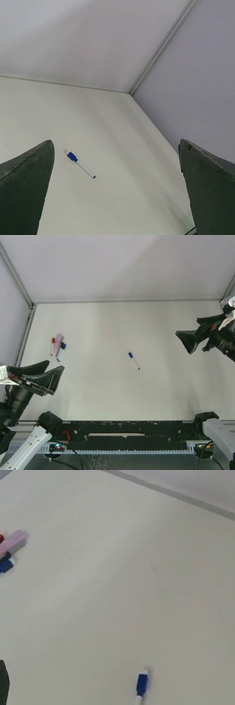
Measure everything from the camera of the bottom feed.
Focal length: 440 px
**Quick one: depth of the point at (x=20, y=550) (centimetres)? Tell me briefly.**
Maybe 84.2 centimetres.

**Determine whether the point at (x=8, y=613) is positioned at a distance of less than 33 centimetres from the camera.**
no

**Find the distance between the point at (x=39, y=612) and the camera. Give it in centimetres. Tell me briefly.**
Close to 73.9 centimetres.

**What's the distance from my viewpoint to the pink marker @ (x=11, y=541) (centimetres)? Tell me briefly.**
Looks like 85.0 centimetres.

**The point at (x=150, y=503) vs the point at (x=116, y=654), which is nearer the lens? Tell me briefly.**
Looks like the point at (x=116, y=654).

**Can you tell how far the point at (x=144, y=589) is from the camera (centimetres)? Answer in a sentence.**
I'd estimate 73.7 centimetres.

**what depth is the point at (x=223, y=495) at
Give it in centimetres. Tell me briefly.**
Close to 82.2 centimetres.

